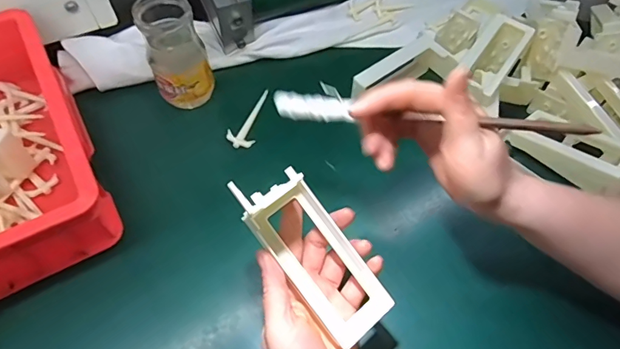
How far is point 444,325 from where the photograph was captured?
400mm

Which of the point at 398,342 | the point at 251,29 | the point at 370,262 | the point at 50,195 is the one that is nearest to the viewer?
the point at 370,262

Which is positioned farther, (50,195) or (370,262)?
(50,195)

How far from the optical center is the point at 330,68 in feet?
1.803

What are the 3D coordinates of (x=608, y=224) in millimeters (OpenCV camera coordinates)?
(222, 38, 310)

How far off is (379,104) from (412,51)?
0.861 ft

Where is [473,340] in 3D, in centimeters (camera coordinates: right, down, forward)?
(14.8, 14.9, 39.3)

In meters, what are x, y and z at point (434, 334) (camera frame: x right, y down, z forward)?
(0.113, 0.144, 0.397)

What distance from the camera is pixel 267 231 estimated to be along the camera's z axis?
1.114 ft

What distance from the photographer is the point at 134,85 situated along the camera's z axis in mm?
543

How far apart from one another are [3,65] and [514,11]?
0.651m

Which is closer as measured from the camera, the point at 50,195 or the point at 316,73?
the point at 50,195

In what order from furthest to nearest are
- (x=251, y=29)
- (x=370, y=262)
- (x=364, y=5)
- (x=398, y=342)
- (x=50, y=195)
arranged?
(x=364, y=5)
(x=251, y=29)
(x=50, y=195)
(x=398, y=342)
(x=370, y=262)

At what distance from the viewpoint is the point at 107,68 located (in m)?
0.527

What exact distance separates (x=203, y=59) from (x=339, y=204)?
0.217 meters

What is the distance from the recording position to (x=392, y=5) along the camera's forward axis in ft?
1.941

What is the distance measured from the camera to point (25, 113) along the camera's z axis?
0.497m

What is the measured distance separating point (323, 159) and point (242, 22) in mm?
187

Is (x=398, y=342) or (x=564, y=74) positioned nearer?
(x=398, y=342)

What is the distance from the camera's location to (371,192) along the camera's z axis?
18.57 inches

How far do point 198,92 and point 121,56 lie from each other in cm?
11.2

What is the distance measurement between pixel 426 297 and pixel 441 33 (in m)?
0.328

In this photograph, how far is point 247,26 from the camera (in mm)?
519
